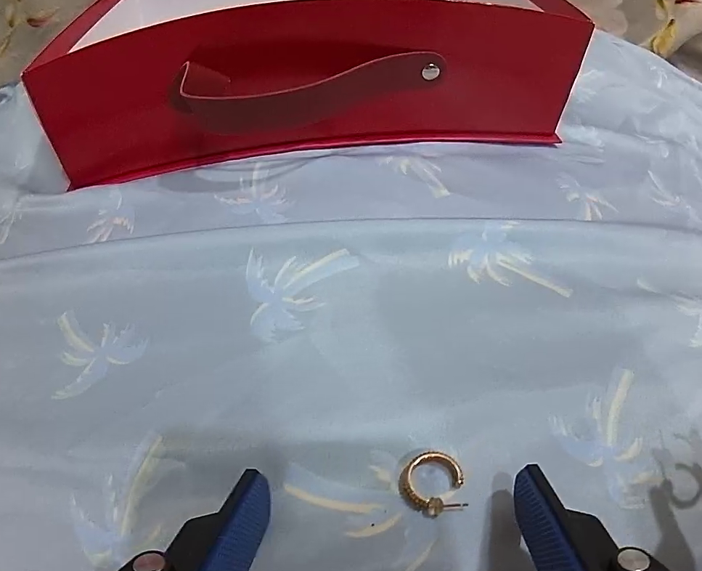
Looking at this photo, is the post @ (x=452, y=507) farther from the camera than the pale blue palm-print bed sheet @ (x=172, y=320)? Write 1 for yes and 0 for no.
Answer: 0
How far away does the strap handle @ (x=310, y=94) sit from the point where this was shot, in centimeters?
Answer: Its depth is about 20.5 cm.
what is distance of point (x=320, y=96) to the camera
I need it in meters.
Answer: Its depth is about 0.211 m.
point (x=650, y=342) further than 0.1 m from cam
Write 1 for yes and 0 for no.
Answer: 1
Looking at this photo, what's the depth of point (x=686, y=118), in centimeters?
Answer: Somewhere near 35.9 cm.
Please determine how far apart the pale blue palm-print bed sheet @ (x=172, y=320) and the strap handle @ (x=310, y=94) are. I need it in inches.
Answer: It's about 4.8 in.
